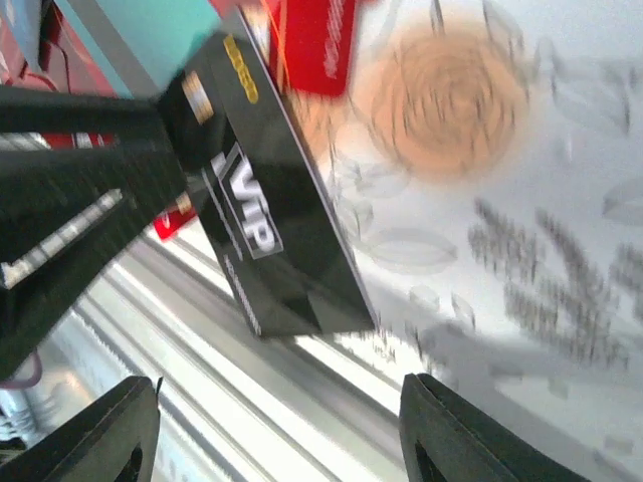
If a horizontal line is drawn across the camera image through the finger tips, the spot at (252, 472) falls below it.
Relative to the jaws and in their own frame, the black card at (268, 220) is 0.005 metres to the left, 0.026 metres up and 0.039 metres forward.
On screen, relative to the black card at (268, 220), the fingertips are lower.
